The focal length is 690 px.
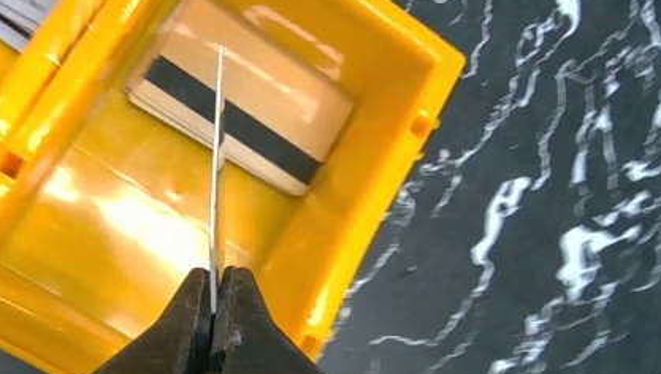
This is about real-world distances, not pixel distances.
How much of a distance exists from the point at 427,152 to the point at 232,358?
0.876 feet

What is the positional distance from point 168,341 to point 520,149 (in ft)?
0.987

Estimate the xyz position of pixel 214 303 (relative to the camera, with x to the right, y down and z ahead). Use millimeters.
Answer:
(-20, 20, 116)

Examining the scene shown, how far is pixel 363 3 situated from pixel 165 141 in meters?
0.104

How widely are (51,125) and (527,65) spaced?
257 millimetres

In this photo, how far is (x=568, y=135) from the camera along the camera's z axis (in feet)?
1.247

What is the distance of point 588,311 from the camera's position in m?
0.375

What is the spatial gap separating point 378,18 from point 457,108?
0.373 feet

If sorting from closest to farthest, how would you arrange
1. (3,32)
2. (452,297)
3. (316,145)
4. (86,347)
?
(86,347) < (3,32) < (316,145) < (452,297)

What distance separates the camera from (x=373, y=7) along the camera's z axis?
252 mm

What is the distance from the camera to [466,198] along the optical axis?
1.157ft

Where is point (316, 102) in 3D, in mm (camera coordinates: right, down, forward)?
(-7, -38, 312)

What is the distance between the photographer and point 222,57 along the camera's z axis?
0.969ft

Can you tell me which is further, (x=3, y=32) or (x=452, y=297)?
(x=452, y=297)

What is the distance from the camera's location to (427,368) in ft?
1.100

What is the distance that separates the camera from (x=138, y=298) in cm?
28.4

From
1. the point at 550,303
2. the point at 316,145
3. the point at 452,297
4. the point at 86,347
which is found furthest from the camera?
the point at 550,303

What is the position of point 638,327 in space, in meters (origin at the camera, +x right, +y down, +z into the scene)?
(0.164, 0.076, 0.386)

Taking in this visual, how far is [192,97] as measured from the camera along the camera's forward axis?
0.952ft

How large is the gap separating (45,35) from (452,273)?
0.222 meters

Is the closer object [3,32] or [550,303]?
[3,32]

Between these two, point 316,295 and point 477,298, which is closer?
point 316,295

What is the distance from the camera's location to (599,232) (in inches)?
15.04
